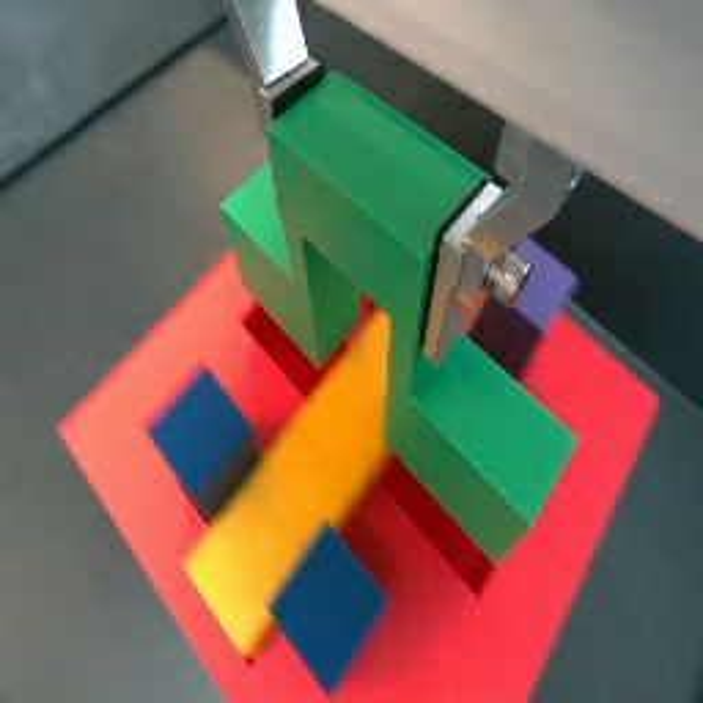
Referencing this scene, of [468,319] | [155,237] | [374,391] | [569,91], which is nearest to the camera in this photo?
[569,91]

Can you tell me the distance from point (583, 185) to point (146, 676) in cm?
34.0

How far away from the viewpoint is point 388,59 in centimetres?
38.9

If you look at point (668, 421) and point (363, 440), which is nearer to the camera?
point (363, 440)

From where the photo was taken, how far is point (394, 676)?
7.25 inches

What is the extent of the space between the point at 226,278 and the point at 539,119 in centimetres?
21.5

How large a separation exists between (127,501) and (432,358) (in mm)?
162

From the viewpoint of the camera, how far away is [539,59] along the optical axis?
0.212 feet

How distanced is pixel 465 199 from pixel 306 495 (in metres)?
0.11

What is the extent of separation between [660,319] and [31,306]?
43.8 cm

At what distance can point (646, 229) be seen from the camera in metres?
0.26

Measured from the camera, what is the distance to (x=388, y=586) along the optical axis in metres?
0.20

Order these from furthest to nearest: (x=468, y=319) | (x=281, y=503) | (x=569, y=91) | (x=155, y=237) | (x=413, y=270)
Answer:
(x=155, y=237)
(x=281, y=503)
(x=468, y=319)
(x=413, y=270)
(x=569, y=91)

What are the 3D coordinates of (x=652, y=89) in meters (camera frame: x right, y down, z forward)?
(0.041, -0.026, 0.056)

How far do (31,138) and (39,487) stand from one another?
0.751ft

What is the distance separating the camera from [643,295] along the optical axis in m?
0.28

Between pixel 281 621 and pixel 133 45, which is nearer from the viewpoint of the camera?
pixel 281 621

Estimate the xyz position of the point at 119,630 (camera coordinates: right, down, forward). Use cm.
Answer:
(-12.5, 11.6, 23.6)

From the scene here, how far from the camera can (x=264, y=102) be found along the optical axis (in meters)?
0.14

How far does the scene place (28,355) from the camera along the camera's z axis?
294 millimetres

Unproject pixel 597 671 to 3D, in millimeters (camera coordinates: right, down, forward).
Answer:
(140, 133, 234)

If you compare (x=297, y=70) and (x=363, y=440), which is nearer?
(x=297, y=70)

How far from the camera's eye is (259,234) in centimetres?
19.1
